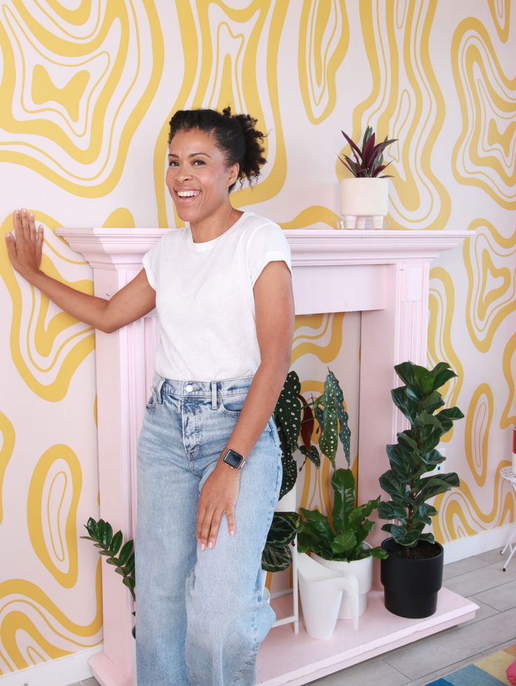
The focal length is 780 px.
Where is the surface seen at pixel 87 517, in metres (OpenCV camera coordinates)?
(-0.48, 0.50, 2.20)

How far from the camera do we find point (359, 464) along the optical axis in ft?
8.91

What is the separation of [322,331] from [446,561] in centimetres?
112

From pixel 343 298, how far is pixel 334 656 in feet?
3.49

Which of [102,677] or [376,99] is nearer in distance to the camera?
[102,677]

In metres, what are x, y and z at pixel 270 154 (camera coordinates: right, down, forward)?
(0.04, -0.58, 2.39)

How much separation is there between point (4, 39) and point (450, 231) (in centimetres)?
142

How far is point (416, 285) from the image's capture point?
2.54 metres

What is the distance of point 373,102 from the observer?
2600 millimetres

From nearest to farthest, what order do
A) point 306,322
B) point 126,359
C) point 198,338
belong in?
point 198,338
point 126,359
point 306,322

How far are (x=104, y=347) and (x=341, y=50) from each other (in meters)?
1.25

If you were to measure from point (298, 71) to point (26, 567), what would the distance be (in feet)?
5.49

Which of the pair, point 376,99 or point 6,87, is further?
point 376,99

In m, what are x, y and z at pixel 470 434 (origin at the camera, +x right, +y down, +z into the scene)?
(0.84, 0.36, 3.08)

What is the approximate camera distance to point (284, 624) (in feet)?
7.88

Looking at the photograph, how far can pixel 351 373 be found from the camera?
8.84 feet

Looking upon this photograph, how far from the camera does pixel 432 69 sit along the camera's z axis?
274 cm

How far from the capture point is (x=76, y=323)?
2.12m

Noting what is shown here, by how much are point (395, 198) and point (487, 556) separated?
149 cm

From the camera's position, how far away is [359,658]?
2299 mm

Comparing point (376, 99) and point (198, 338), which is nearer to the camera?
point (198, 338)

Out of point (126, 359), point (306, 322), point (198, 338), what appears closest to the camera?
point (198, 338)

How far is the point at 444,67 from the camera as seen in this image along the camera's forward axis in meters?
2.78
